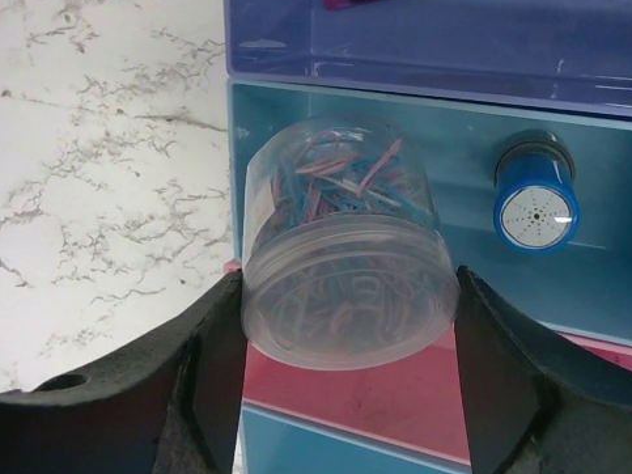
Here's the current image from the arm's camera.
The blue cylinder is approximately 2.4 centimetres in width.
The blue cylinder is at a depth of 16.8 centimetres.
